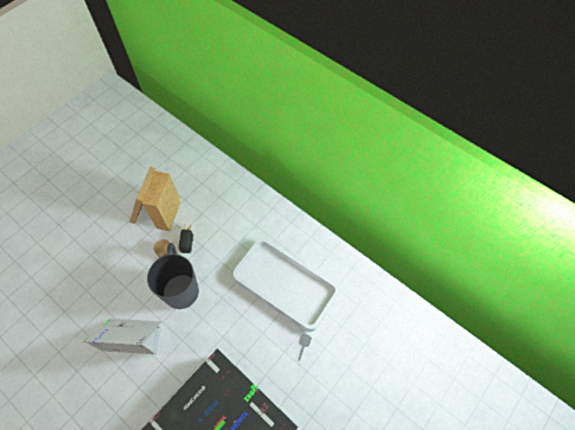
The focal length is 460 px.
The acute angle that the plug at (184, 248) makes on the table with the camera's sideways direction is 88 deg.
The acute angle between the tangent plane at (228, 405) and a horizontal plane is 0 deg.
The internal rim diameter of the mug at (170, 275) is 8.4 centimeters.
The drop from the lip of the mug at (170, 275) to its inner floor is 10.0 centimeters.
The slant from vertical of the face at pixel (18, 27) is 0 deg.
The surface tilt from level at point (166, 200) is 90 deg.
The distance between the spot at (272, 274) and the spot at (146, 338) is 27.8 centimeters.
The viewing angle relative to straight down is 27 deg.
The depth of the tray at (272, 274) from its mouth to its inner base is 2.4 centimeters.
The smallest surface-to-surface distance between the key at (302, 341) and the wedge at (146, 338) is 27.8 centimeters.
